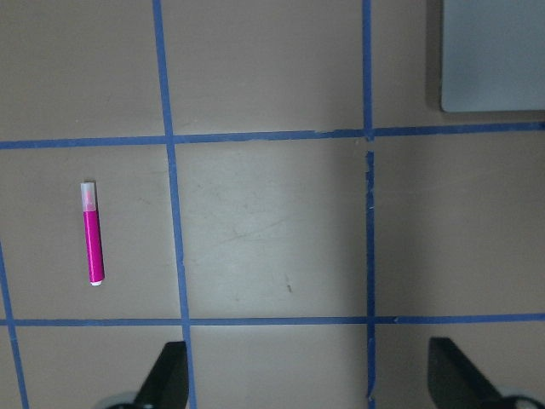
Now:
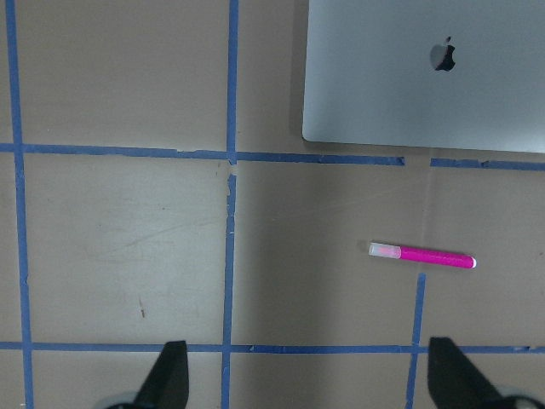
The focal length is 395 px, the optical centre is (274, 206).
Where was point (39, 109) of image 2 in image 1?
[188, 103]
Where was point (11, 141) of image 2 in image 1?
[163, 134]
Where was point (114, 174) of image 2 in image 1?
[258, 158]
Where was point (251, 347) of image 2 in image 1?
[395, 318]
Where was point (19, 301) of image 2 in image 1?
[177, 281]
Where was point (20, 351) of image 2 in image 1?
[180, 327]
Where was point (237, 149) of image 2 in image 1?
[374, 126]
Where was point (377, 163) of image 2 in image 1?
[519, 127]
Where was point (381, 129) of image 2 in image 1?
[525, 93]
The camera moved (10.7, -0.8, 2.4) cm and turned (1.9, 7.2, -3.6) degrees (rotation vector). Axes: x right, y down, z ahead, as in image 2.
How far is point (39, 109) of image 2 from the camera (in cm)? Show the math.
Match in image 1: (188, 103)
Lens distortion: small
With the camera's turn undone = (188, 103) rotated by (-1.9, -7.2, 3.6) degrees = (142, 107)
Shift in x = 142 − 39 = 103 px
Pixels from centre = 142 − 274 = -132 px
Depth = (focal length × move right − pixels from centre × move ahead) / shift = (395 × 10.7 − (-132) × 2.4) / 103 = (4226.5 − (-316.8)) / 103 = 4543.3 / 103 = 44.1 cm
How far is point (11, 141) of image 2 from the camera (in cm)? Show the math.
Match in image 1: (163, 134)
Lens distortion: small
With the camera's turn undone = (163, 134) rotated by (-1.9, -7.2, 3.6) degrees = (113, 136)
Shift in x = 113 − 11 = 102 px
Pixels from centre = 113 − 274 = -161 px
Depth = (focal length × move right − pixels from centre × move ahead) / shift = (395 × 10.7 − (-161) × 2.4) / 102 = (4226.5 − (-386.4)) / 102 = 4612.9 / 102 = 45.2 cm
